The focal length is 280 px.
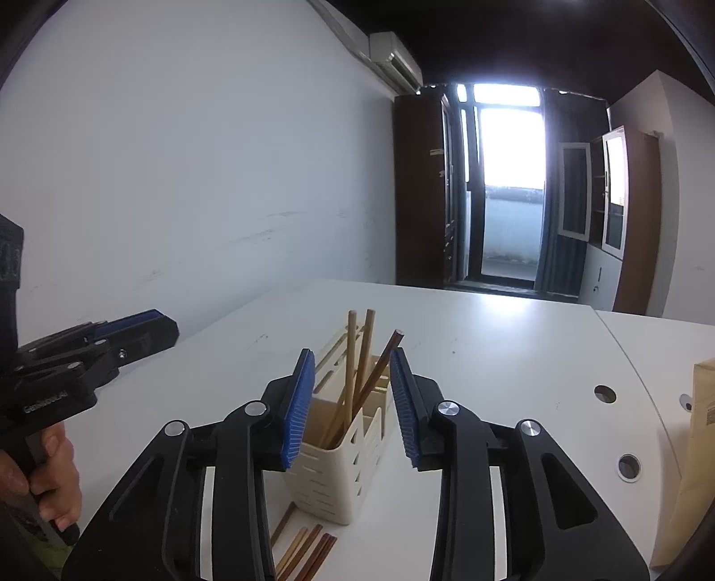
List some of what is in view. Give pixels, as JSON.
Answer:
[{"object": "loose chopsticks", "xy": [301, 553]}]

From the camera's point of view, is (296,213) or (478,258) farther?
(478,258)

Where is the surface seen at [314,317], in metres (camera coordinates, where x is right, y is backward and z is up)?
(-0.123, -0.763, -0.071)

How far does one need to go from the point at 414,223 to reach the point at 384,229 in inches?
11.79

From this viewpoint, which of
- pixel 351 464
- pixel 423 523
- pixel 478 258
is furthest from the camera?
pixel 478 258

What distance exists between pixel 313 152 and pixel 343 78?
0.614 meters

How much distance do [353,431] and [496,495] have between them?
0.735 feet

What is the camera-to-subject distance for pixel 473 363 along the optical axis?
0.511 meters

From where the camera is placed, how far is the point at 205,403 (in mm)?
419

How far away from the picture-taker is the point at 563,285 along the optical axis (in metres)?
2.345

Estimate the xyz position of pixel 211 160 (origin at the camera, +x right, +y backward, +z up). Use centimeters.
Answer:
(-45.8, -69.5, 41.3)

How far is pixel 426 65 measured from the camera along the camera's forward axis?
1997 millimetres

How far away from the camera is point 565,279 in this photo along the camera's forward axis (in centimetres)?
232.4

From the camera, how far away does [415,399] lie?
8.8cm

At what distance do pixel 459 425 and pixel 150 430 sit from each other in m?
0.507

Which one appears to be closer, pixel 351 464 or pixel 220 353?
pixel 351 464

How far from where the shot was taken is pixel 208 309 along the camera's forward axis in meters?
0.781

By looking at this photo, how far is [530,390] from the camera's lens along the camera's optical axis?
40.6 cm
